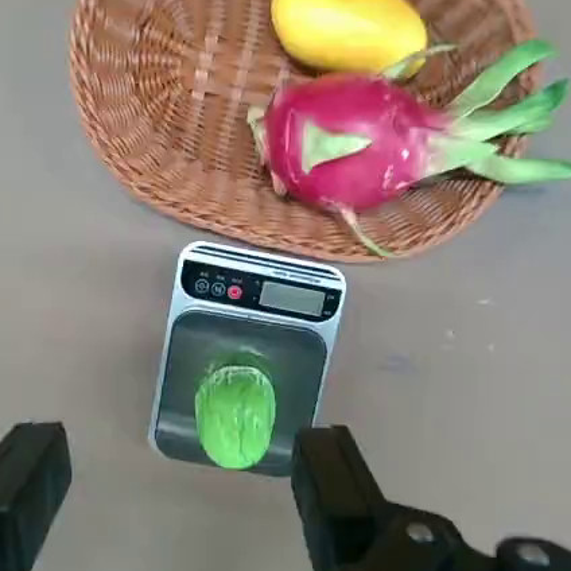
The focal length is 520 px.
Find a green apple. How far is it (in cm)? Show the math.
Location: (234, 414)
Edge pixels: (234, 366), (234, 469)
Span in pixels = 469 − 366 = 103 px
Physical span ≈ 7.9 cm
Depth = focal length × physical span ÷ span in pixels = 520 × 7.9 ÷ 103 = 39.9 cm
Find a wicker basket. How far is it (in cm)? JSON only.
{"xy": [148, 105], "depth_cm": 44.3}
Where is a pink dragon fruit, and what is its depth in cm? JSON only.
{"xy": [350, 146], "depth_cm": 32.2}
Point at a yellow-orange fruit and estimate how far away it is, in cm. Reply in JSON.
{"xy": [344, 24], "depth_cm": 37.1}
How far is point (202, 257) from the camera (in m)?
0.454
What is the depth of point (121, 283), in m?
0.479
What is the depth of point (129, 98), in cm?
43.5
